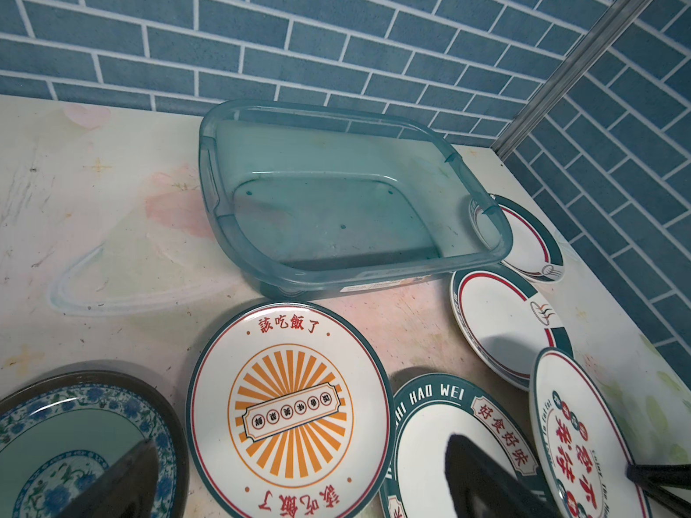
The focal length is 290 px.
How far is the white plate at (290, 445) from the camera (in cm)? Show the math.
Physical size: about 18.0 cm
Edge pixels: (187, 409), (390, 409)
Apparent size = 390 - 187 = 203 px
Distance = focal length * physical size / apparent size = 290 * 18.0 / 203 = 25.7 cm
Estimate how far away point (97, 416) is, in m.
0.226
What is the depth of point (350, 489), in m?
0.238
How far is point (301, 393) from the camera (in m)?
0.277
